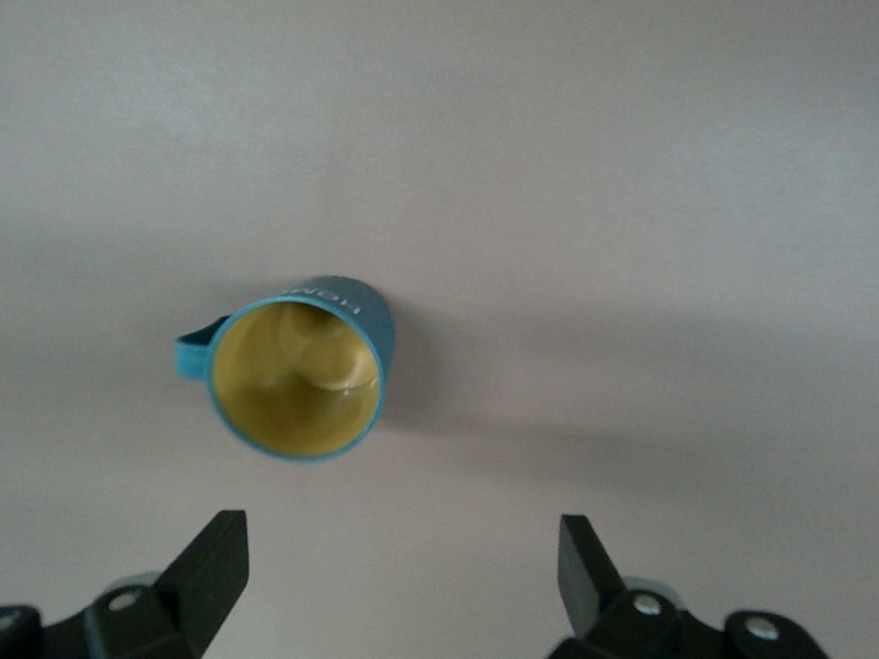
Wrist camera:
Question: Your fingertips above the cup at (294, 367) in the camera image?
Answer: No.

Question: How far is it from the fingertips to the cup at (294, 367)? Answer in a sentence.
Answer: Distance from the claw tips to the cup at (294, 367) is estimated at 19.7 cm.

